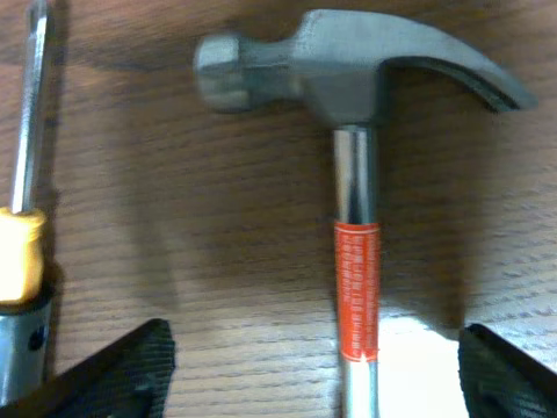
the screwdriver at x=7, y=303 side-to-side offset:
Left by 7.9 centimeters.
